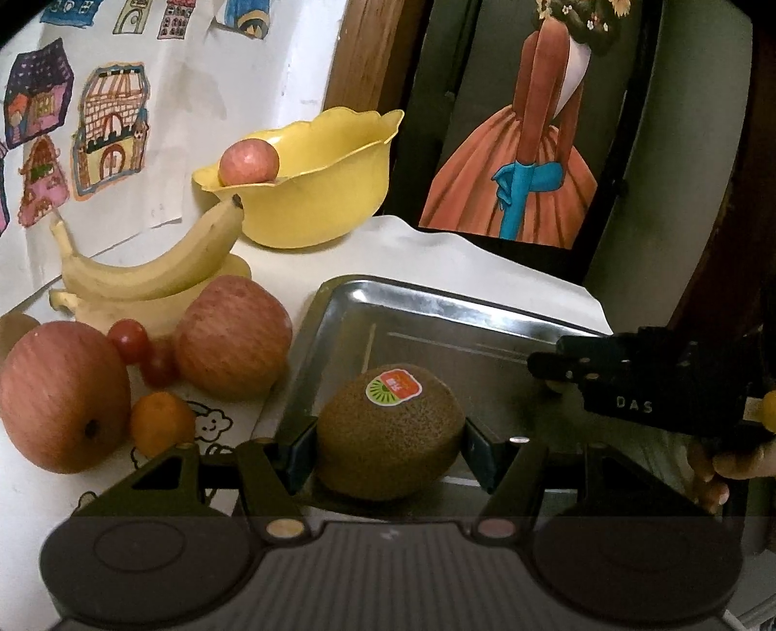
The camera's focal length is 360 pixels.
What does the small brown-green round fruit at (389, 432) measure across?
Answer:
2.3 inches
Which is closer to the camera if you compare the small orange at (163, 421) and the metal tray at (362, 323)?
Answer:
the small orange
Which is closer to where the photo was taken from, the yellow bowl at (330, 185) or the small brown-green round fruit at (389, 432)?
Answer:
the small brown-green round fruit
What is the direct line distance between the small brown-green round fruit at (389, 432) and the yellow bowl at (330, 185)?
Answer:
8.8 inches
